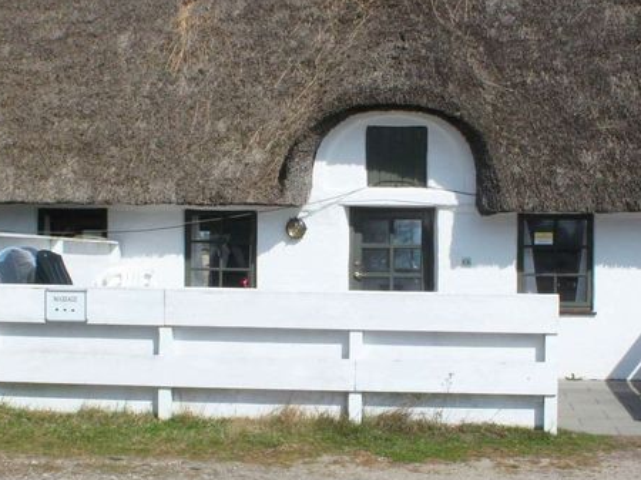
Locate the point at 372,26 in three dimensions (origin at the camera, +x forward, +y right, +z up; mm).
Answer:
(13373, 623, 2560)

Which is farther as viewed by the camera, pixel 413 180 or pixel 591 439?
pixel 413 180

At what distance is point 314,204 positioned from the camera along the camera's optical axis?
13.0 meters

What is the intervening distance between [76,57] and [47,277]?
439 centimetres

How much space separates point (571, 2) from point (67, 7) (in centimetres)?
651

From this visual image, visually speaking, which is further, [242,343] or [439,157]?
[439,157]

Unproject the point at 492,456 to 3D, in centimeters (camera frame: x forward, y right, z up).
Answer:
(839, 127, -160)

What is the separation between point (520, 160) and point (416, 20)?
2.29 metres

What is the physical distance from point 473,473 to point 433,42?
641 centimetres

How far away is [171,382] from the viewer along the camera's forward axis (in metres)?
9.22

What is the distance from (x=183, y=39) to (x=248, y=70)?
1096mm

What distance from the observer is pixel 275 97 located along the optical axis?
42.5 feet

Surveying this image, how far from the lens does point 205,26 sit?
14.0 m

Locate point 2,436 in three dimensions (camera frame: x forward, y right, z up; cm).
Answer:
(889, -250, -154)

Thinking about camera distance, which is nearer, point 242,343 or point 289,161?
point 242,343

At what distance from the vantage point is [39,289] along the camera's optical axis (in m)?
9.40

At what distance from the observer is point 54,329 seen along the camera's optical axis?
373 inches

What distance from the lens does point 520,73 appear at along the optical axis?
1293 centimetres

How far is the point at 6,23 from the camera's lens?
14.6 meters

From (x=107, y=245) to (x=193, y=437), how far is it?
15.5 feet

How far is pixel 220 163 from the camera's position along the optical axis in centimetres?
1254
